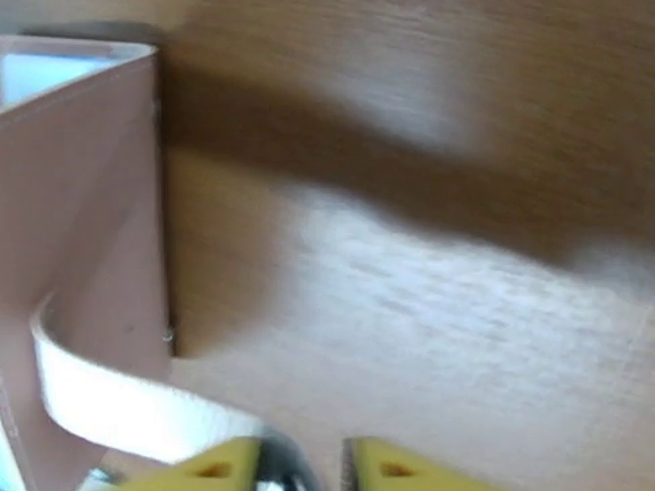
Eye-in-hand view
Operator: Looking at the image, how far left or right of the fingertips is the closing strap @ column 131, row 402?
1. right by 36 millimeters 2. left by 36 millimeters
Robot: 2
